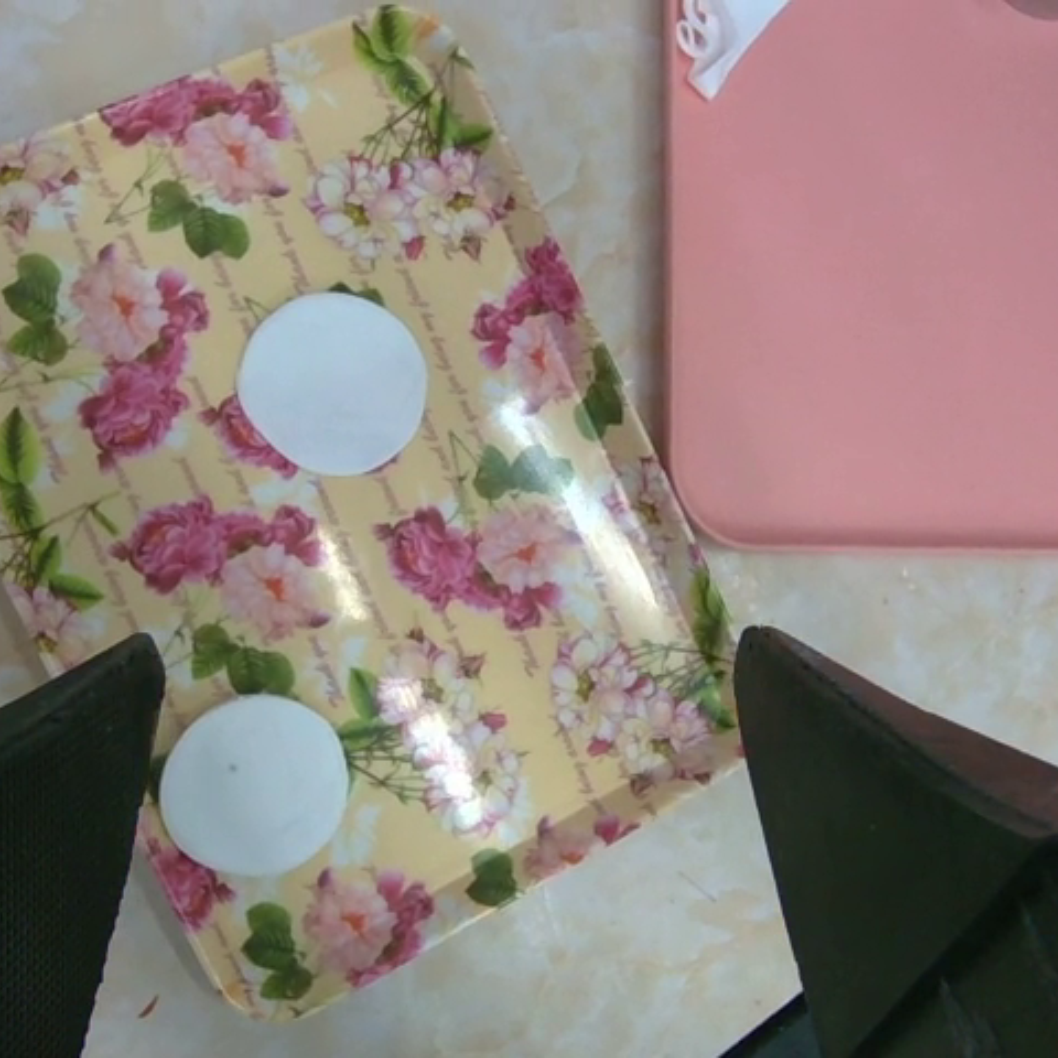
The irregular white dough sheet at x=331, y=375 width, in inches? It's about 2.5 in across.
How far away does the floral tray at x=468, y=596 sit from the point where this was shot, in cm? Estimated at 33.8 cm.
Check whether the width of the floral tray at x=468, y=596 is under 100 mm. nope
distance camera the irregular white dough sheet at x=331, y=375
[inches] About 12.9 in.
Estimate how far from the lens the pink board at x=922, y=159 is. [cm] It's 37.9 cm away.
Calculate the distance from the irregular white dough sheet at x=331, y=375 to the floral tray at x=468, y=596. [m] It comes to 0.090 m.
